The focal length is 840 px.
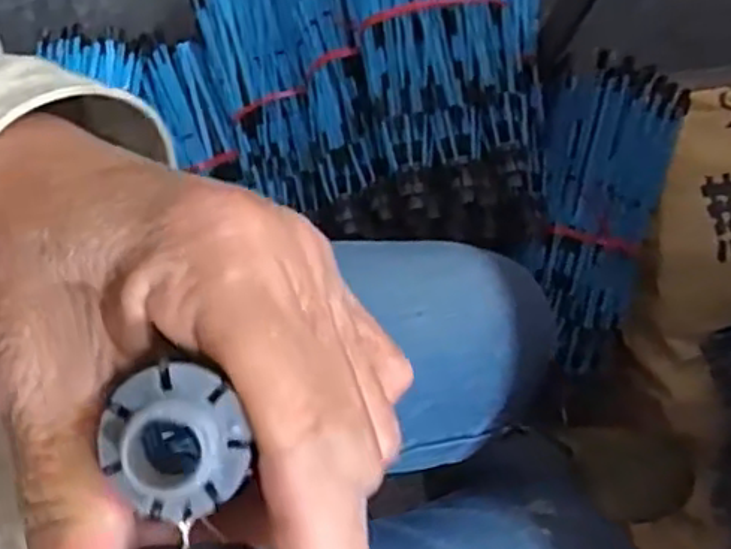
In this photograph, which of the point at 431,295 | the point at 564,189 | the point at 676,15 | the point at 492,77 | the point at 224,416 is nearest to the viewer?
the point at 224,416

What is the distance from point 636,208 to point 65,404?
723mm

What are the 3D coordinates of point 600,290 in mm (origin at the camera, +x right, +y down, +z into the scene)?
(215, 15, 792)

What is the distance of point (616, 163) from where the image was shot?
782 mm

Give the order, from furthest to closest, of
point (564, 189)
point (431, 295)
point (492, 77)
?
point (564, 189) > point (492, 77) > point (431, 295)

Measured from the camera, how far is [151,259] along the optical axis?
0.466ft

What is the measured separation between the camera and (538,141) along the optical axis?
0.779 meters

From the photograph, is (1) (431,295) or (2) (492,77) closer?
(1) (431,295)

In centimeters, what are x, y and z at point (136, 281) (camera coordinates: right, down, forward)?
(-3.9, 0.1, 14.3)

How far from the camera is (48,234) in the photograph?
153 mm

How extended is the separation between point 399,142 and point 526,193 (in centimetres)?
14.7

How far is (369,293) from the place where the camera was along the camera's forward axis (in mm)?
457

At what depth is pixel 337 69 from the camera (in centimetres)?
76.5

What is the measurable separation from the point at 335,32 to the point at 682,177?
0.371 metres

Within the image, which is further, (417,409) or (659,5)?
(659,5)

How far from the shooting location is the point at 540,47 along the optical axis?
77.5 centimetres

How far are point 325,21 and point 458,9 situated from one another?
0.151 metres

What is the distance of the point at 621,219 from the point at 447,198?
18.1 cm

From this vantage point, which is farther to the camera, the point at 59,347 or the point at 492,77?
the point at 492,77

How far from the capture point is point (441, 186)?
70.8 centimetres

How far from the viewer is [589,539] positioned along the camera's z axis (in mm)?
465

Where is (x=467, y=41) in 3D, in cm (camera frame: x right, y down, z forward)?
(8.1, -18.8, 68.6)

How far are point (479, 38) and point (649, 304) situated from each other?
335mm
